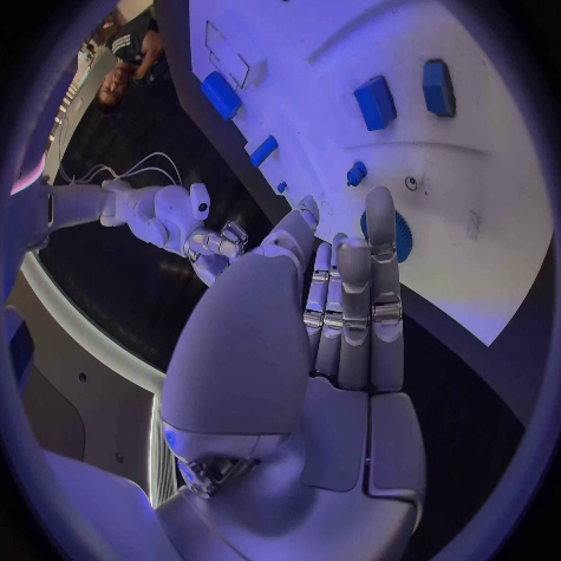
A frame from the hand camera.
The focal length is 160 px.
camera to pixel [276, 176] distance pls
[cm] Round it. Don't use digits.
Twenty-seven centimetres.
What's the camera's distance to pixel [304, 149], in cm? Round it. Don't use digits.
Seventeen centimetres.
Is pixel [359, 141] more in the foreground than pixel [295, 195]?
Yes.
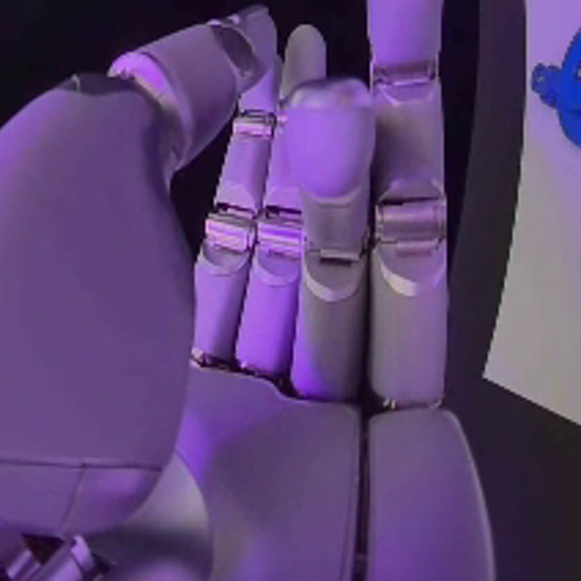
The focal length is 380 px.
camera to pixel [102, 58] distance pls
[cm] Round it. Don't use digits.
Fifty-four centimetres.
What's the camera's distance to pixel [53, 67], in cm? Round it. Don't use digits.
Fifty-four centimetres.
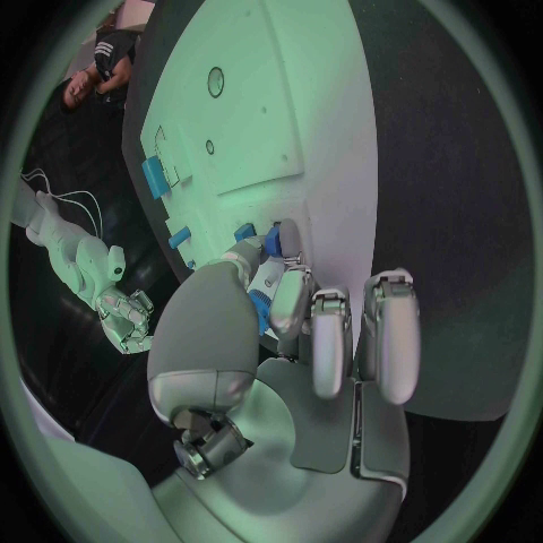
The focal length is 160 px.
camera to pixel [186, 188] distance pls
[cm] Round it. Don't use digits.
Nineteen centimetres.
What's the camera's distance to pixel [319, 229], in cm? Round it. Don't use digits.
Twelve centimetres.
